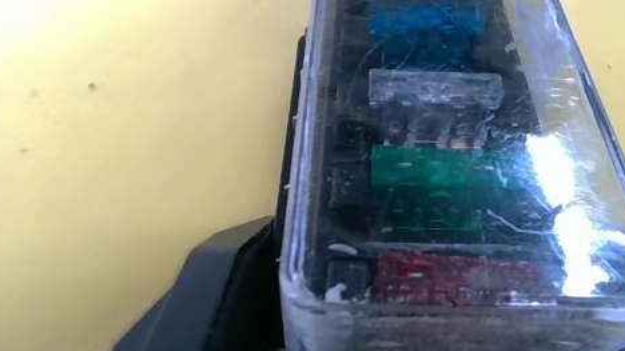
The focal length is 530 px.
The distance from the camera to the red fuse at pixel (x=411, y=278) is 0.062 metres.
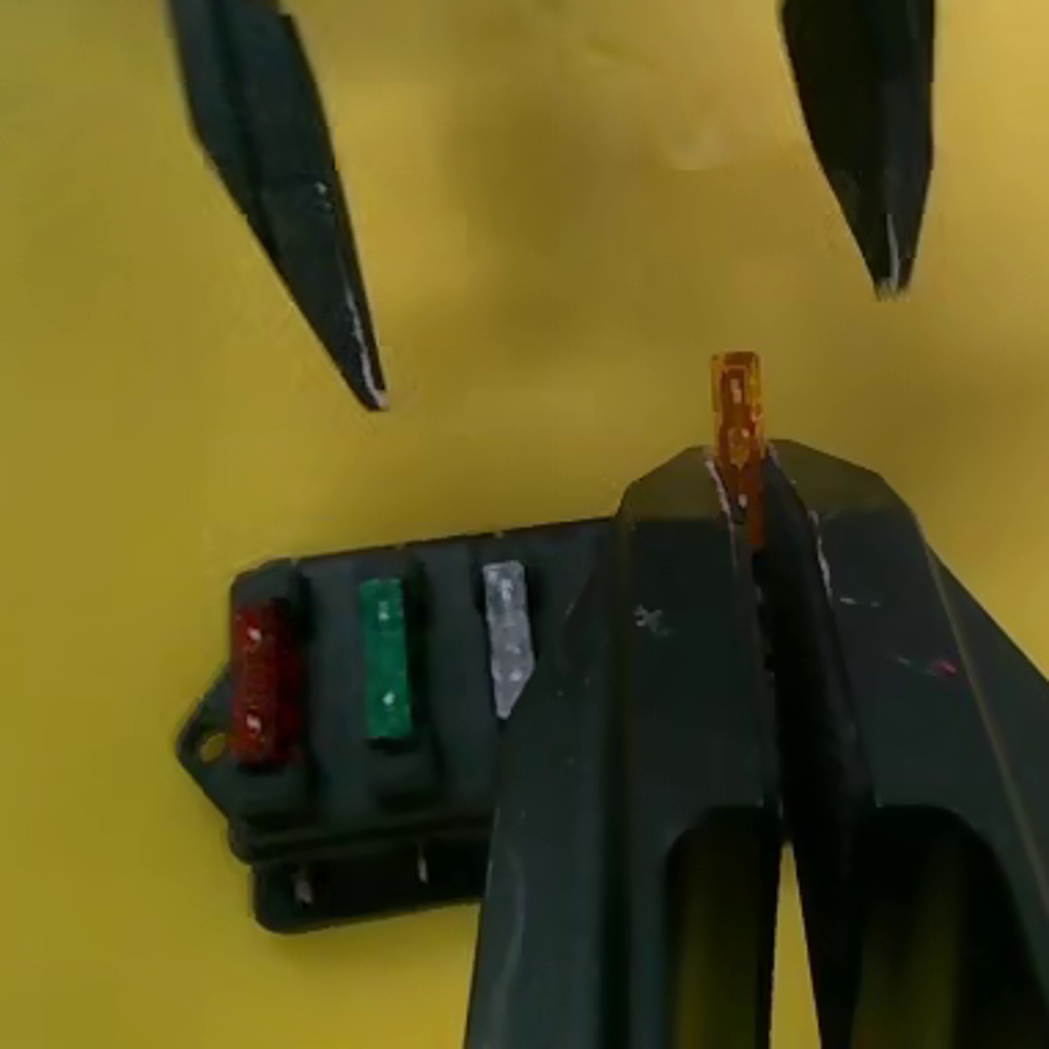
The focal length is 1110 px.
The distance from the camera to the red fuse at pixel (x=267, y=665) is 0.141 metres.
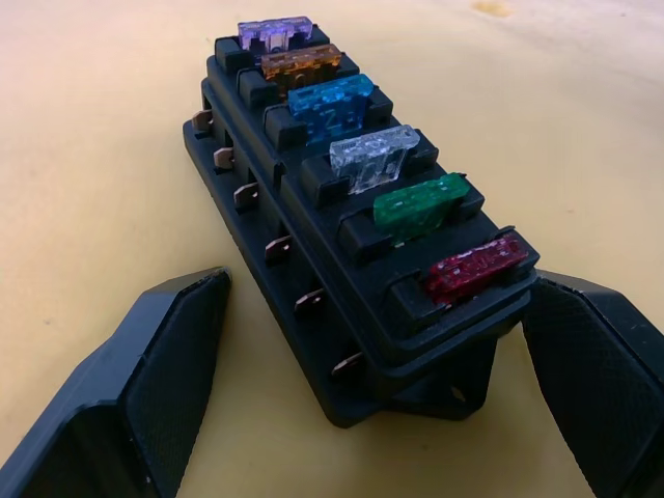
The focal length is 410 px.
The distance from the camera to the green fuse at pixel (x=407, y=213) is 0.076 metres.
